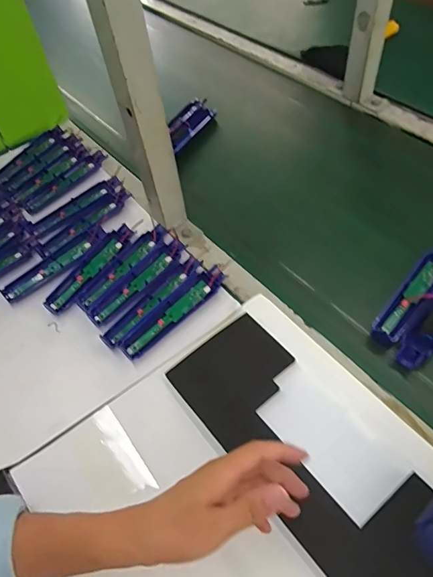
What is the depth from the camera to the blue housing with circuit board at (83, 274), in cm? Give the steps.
Opposite edges: (128, 227), (48, 310)
Real span across the line of sight ≈ 16.5 cm
Apparent span = √((128 − 48)² + (310 − 227)²) = 115 px
Focal length ≈ 430 px
Depth = focal length × real span / apparent span = 430 × 16.5 / 115 = 61.7 cm
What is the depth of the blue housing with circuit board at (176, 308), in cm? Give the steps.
Opposite edges: (124, 351), (226, 264)
Real span across the line of sight ≈ 17.4 cm
Apparent span = √((226 − 124)² + (351 − 264)²) = 134 px
Depth = focal length × real span / apparent span = 430 × 17.4 / 134 = 55.8 cm
